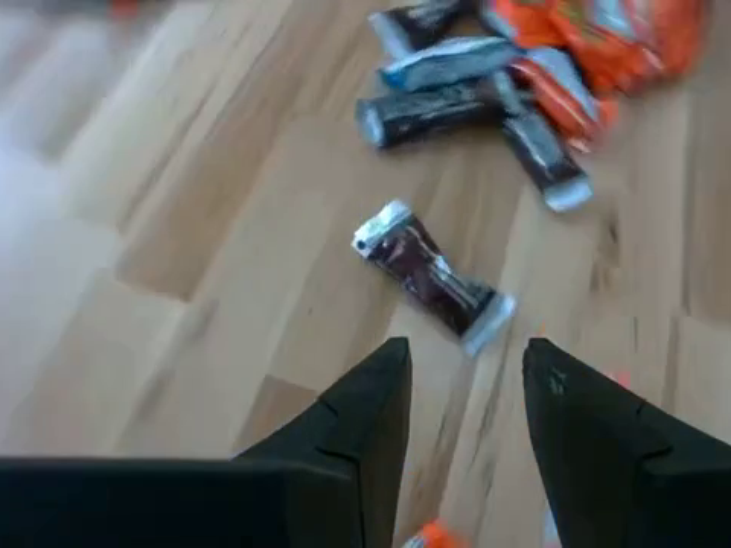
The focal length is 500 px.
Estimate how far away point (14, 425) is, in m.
0.20
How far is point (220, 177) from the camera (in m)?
0.25
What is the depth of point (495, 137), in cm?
27.7
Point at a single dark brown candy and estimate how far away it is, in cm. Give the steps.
Position in the image: (431, 277)
Endpoints: (371, 218), (494, 331)
Apparent size = √((494 - 371)² + (331 - 218)²) = 167 px
Actual size ≈ 7.9 cm
Distance = focal length × actual size / apparent size = 500 × 7.9 / 167 = 23.7 cm
